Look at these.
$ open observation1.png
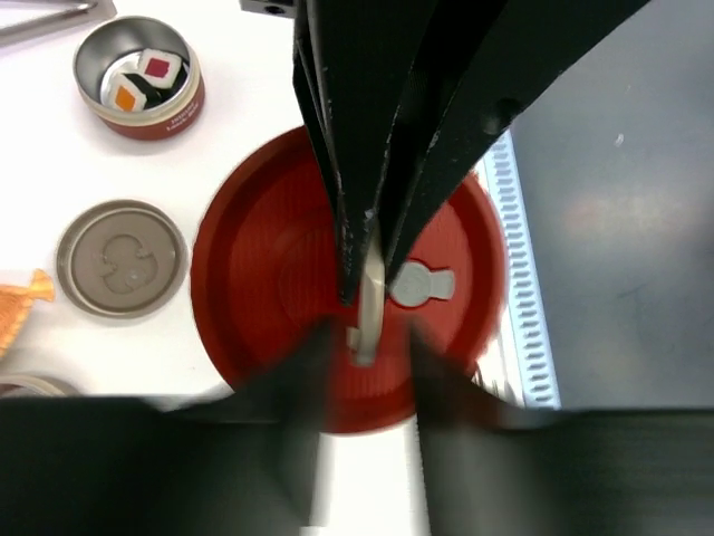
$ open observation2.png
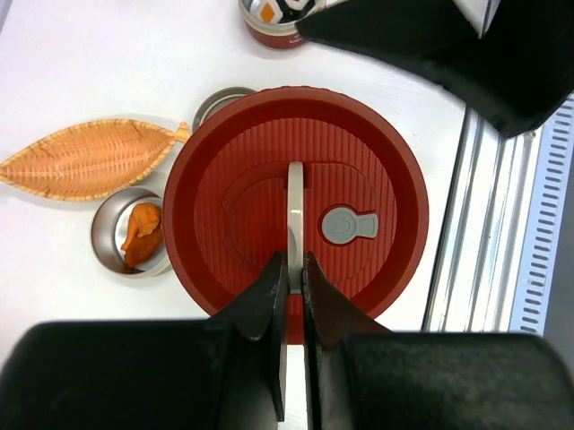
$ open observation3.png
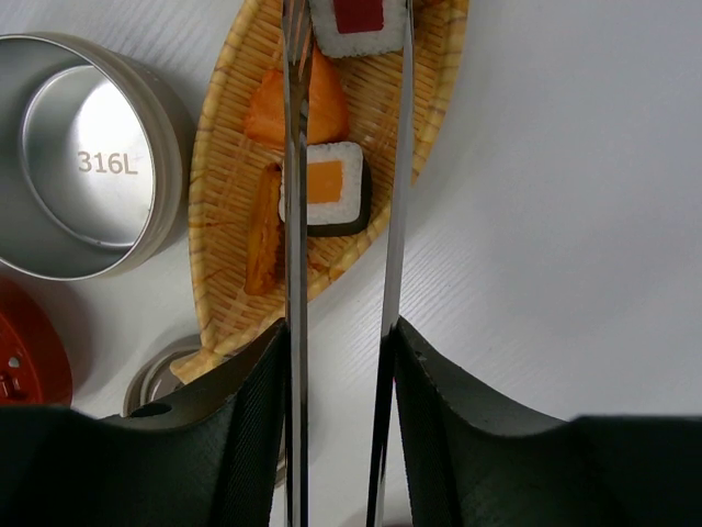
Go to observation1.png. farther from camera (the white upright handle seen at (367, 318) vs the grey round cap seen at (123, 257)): grey round cap
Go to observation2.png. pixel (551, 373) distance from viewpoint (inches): 1.2
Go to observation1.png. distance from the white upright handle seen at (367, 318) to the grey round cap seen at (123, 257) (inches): 14.6
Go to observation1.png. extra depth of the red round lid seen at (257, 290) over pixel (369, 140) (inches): 3.0
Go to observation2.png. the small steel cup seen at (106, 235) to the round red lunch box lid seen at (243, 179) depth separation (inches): 11.2
